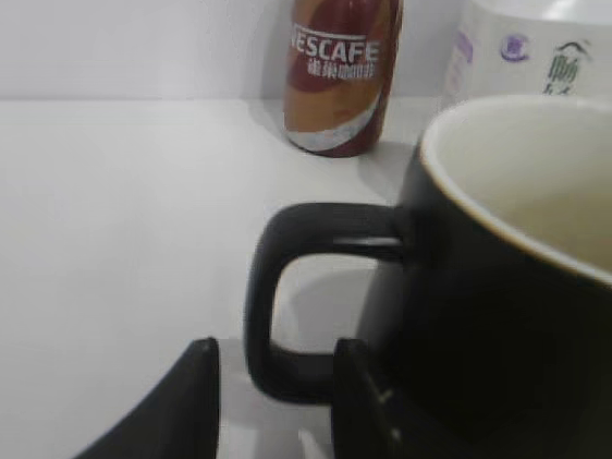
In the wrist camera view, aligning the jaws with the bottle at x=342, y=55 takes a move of 3.4 cm right and 6.0 cm up.
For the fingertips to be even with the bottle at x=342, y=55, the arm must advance 17.0 cm.
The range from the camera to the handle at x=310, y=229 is 10.6 cm.
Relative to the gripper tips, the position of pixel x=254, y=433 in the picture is lower.
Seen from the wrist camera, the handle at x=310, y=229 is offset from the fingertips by 0.7 cm right.
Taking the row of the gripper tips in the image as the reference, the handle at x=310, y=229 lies above it.
